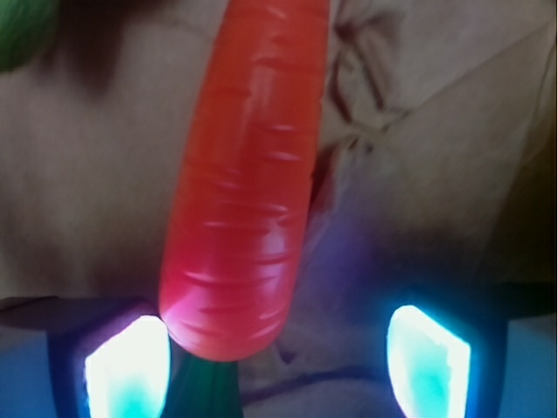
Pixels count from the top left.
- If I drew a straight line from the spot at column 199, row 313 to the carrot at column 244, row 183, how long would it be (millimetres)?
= 30
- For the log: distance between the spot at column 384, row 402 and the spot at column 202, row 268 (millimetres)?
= 87
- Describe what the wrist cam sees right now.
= A shiny, ridged red-orange object that looks like a toy carrot lies on a wrinkled brown surface, with something dark green at its lower end. Part of a green object shows in the top left corner. Two gripper fingers with bright bluish-white glowing patches are at the bottom left and right.
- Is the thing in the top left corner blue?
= No, the thing in the top left corner is green.
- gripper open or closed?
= Open
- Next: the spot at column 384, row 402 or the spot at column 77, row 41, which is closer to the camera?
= spot at column 77, row 41
